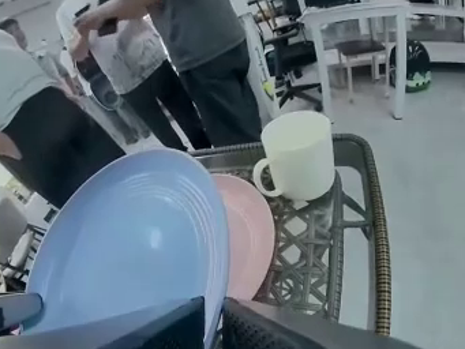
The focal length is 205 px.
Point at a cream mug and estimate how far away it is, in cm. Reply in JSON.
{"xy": [299, 155], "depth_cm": 21.1}
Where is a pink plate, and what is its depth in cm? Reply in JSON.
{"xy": [247, 236], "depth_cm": 25.1}
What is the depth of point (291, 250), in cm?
24.2
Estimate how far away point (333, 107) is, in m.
1.39
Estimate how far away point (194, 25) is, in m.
0.50
